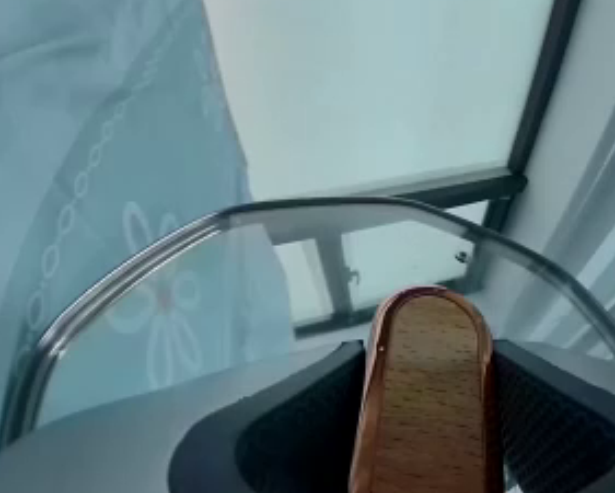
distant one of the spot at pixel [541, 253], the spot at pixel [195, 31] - the spot at pixel [541, 253]
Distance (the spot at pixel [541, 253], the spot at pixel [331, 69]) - 115.3 centimetres
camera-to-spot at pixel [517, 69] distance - 87.3 centimetres
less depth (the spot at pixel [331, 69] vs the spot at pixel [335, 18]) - the spot at pixel [335, 18]
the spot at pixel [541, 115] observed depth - 96.8 centimetres
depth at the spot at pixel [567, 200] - 95.6 centimetres
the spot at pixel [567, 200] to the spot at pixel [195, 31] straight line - 125.3 centimetres
